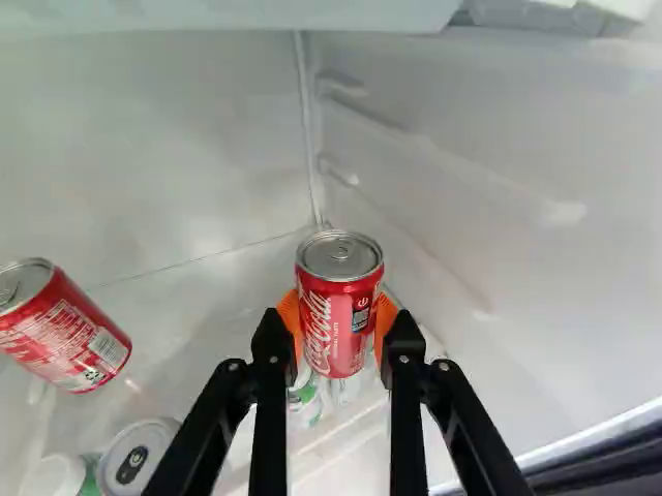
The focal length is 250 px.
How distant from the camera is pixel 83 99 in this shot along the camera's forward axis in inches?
8.20

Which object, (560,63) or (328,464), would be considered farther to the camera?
(328,464)

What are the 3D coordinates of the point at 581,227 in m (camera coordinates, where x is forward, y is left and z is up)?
(0.113, -0.111, 0.015)

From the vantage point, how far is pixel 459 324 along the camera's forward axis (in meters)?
0.204

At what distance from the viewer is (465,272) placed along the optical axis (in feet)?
0.591

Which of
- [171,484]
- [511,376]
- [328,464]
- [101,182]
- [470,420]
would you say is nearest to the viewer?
[171,484]

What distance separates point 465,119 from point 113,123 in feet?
1.004

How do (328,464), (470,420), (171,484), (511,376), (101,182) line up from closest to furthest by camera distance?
(171,484), (470,420), (511,376), (101,182), (328,464)

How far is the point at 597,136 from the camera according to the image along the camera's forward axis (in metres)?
0.098

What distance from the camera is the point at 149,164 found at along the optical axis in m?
0.257

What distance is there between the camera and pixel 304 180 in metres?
0.346

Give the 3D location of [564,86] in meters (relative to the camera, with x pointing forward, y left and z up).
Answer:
(0.101, -0.094, 0.074)

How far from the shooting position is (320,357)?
0.564 ft

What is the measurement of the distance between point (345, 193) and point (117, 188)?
0.803 ft

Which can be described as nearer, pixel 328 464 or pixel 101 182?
pixel 101 182

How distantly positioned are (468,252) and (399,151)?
0.096m

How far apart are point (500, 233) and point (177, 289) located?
0.375m

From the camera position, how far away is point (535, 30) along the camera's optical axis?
10.2cm

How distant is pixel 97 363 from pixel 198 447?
0.172m

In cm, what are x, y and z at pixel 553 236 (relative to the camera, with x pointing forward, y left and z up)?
(12.4, -10.7, 1.2)

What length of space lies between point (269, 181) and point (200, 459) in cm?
30.0

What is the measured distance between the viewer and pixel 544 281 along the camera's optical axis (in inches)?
5.32

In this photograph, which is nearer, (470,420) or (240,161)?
(470,420)
